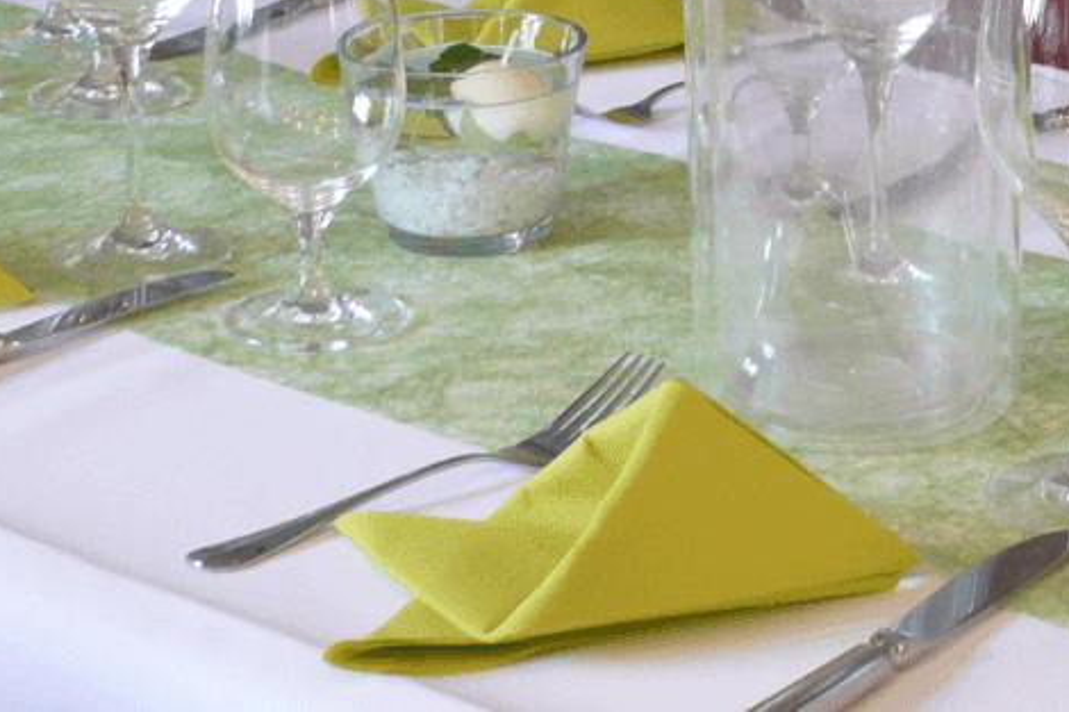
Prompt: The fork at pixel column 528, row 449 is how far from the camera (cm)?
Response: Estimated at 125.7 cm.

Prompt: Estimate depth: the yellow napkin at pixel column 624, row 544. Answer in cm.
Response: The camera is 114.8 cm from the yellow napkin at pixel column 624, row 544.

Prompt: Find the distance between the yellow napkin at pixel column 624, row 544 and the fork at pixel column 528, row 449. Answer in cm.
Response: Best guess: 11.6 cm.

